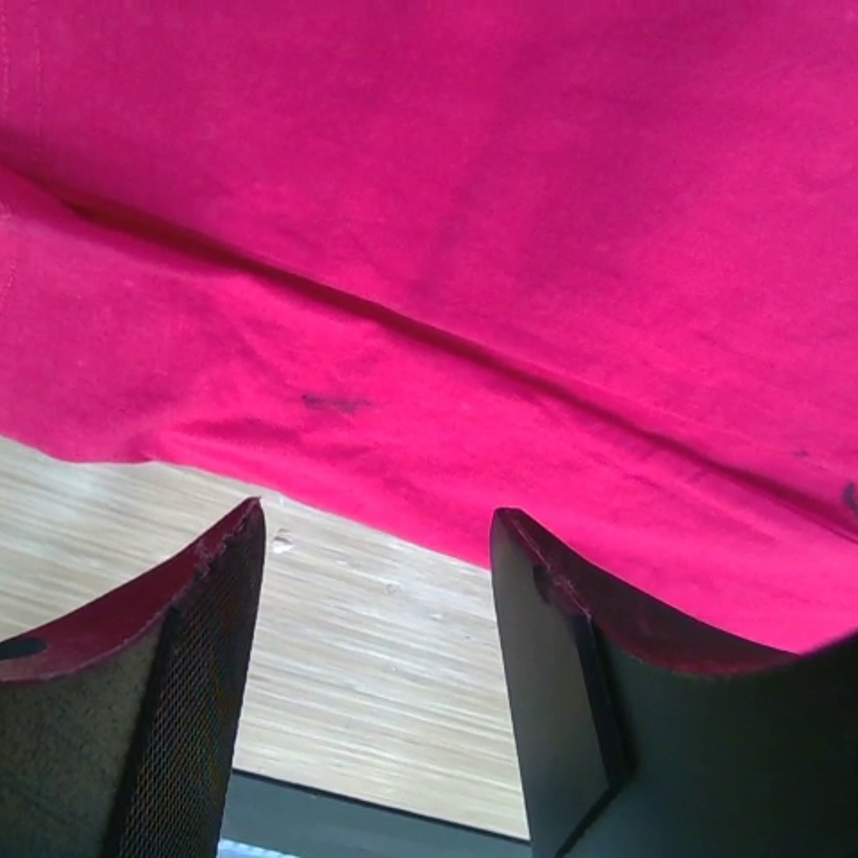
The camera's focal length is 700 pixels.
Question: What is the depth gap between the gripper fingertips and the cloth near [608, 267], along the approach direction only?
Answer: 5.9 centimetres

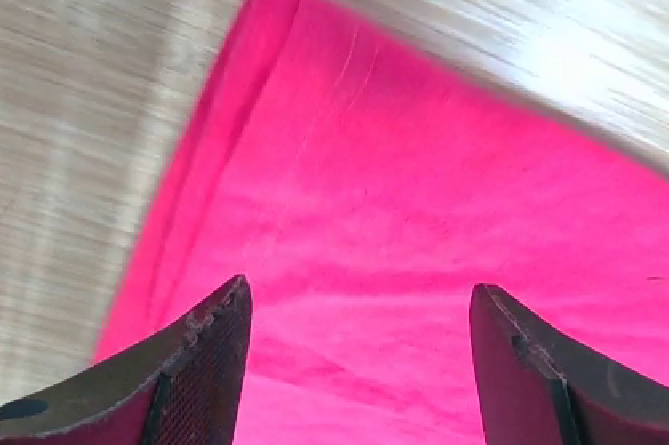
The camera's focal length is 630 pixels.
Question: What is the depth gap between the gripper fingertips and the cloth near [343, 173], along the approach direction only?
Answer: 4.3 centimetres

